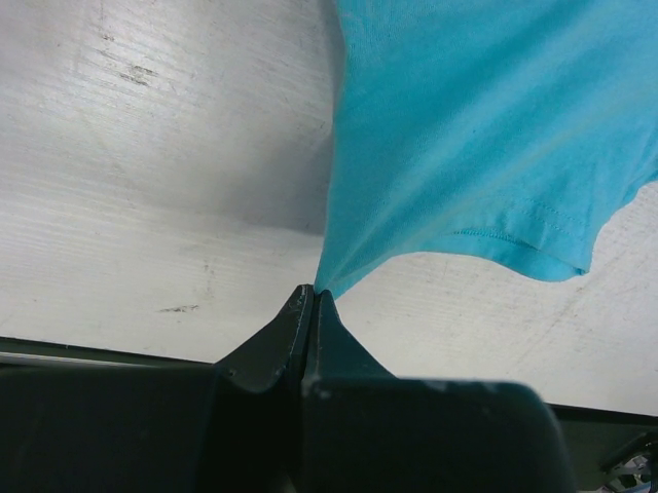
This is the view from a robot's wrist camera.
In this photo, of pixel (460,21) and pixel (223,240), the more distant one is pixel (223,240).
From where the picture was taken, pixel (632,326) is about 0.271 metres away.
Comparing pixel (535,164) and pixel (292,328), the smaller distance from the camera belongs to pixel (292,328).
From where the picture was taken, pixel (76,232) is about 0.159 metres away.
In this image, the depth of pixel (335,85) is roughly 0.141 metres.
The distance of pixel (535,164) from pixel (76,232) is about 0.192 metres.
